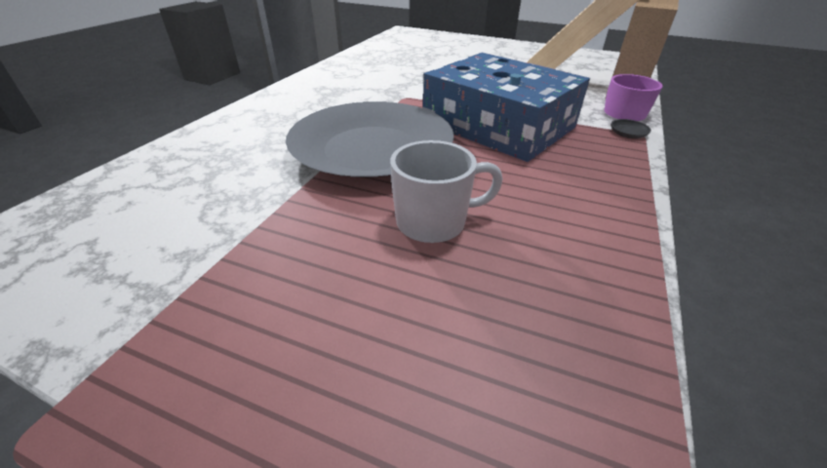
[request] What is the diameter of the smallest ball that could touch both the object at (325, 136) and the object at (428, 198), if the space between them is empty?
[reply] roughly 2.6 cm
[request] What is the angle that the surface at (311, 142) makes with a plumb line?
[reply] roughly 65 degrees
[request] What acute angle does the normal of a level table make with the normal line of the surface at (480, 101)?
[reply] roughly 90 degrees
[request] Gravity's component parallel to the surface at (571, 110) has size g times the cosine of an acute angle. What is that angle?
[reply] roughly 0 degrees
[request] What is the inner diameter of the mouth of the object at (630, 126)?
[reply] roughly 5.1 cm
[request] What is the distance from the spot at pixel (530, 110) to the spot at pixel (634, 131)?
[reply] roughly 21.9 cm
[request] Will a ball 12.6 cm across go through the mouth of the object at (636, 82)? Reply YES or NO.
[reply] NO
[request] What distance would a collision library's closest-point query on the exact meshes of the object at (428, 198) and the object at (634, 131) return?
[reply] roughly 28.6 cm
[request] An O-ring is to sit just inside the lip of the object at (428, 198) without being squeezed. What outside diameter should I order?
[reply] roughly 7.3 cm
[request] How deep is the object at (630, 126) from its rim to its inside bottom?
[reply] roughly 0.7 cm
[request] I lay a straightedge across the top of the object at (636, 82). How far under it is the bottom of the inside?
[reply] roughly 4.9 cm
